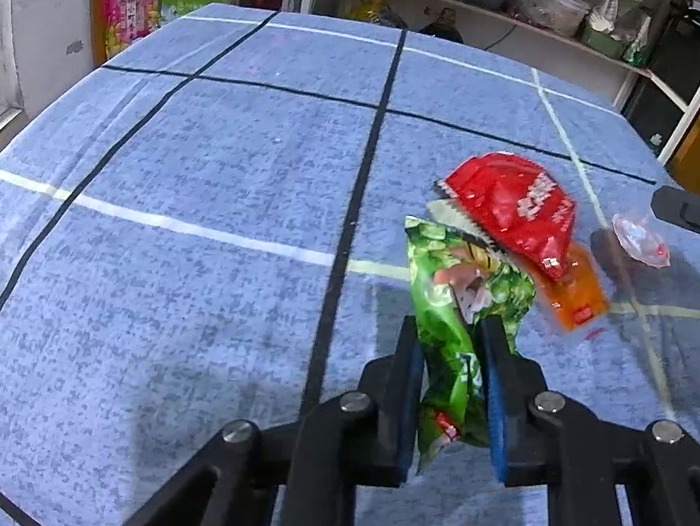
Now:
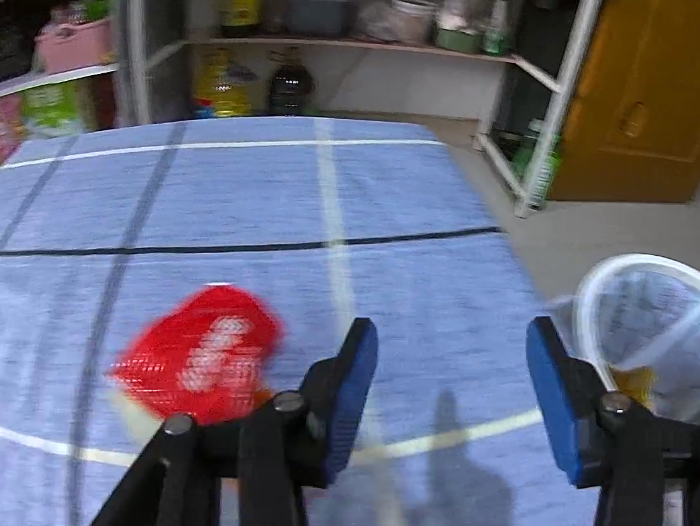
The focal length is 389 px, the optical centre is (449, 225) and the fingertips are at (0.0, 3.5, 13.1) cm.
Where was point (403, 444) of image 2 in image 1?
[655, 307]
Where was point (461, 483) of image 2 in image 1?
[693, 345]
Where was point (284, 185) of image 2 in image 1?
[521, 106]
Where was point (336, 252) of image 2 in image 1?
[579, 166]
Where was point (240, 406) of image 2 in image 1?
[563, 244]
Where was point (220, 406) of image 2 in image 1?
[549, 235]
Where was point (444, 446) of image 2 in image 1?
[684, 316]
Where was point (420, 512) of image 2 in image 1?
[670, 358]
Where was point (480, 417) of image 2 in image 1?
[699, 305]
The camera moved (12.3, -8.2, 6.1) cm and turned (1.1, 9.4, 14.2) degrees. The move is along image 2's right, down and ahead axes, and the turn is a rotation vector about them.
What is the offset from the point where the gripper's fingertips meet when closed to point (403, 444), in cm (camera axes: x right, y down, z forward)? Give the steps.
Match in image 1: (655, 307)
Lens distortion: too large to triangulate
Estimated depth ≈ 17.0 cm
Right of the camera ≈ -2.3 cm
Down from the camera ≈ 10.9 cm
From the fingertips = (right, down, depth) - fingertips = (-2.3, 10.9, 17.0) - (0.0, 3.5, 13.1) = (-2.3, 7.4, 3.9) cm
Between the fingers? no
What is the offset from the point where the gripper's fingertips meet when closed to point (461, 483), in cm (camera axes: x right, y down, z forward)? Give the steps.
Match in image 1: (693, 345)
Lens distortion: too large to triangulate
Estimated depth ≈ 15.9 cm
Right of the camera ≈ 0.6 cm
Down from the camera ≈ 12.6 cm
From the fingertips = (right, down, depth) - fingertips = (0.6, 12.6, 15.9) - (0.0, 3.5, 13.1) = (0.6, 9.1, 2.8) cm
Between the fingers? no
